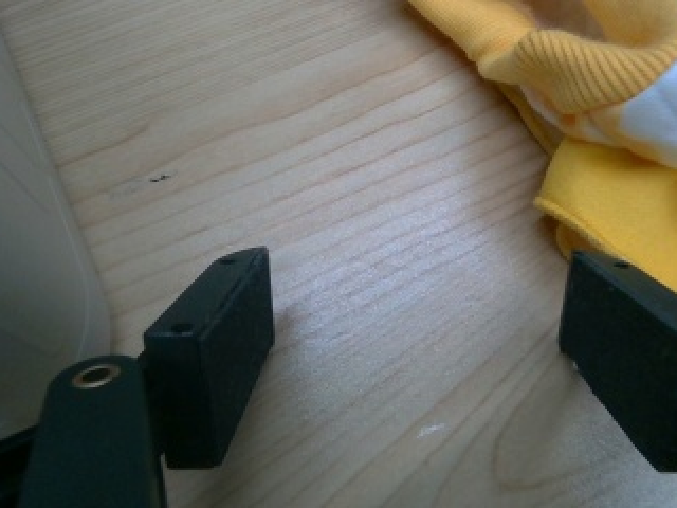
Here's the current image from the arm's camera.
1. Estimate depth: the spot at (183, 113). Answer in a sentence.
Looking through the camera, the spot at (183, 113) is about 14.3 centimeters away.
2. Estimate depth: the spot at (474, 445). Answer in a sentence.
Looking through the camera, the spot at (474, 445) is about 9.4 centimeters away.
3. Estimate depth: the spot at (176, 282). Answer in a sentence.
Looking through the camera, the spot at (176, 282) is about 11.6 centimeters away.
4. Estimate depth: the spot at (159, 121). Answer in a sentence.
Looking through the camera, the spot at (159, 121) is about 14.1 centimeters away.
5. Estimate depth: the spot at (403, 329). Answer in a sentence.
Looking through the camera, the spot at (403, 329) is about 10.6 centimeters away.
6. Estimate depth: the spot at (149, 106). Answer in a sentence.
Looking through the camera, the spot at (149, 106) is about 14.5 centimeters away.
